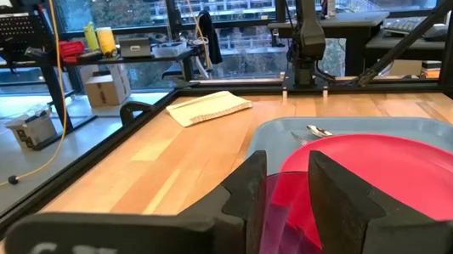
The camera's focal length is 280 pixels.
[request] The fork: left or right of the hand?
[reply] Right.
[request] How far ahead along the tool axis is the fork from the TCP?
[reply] The fork is 0.391 m ahead.
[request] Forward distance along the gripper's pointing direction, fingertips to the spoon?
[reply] 0.401 m.
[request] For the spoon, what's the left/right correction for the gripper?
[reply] Looks like 0.096 m right.
